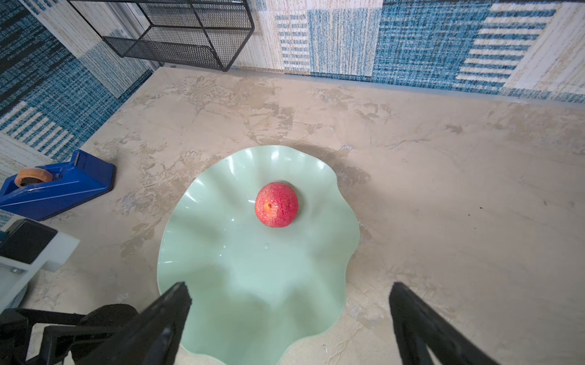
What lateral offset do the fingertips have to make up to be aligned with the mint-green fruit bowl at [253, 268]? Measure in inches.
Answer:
It's 1.8 inches left.
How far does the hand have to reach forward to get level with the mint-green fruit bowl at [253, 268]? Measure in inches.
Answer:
5.2 inches from the fingertips.
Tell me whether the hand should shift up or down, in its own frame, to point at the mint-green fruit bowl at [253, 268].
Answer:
The gripper should go down.
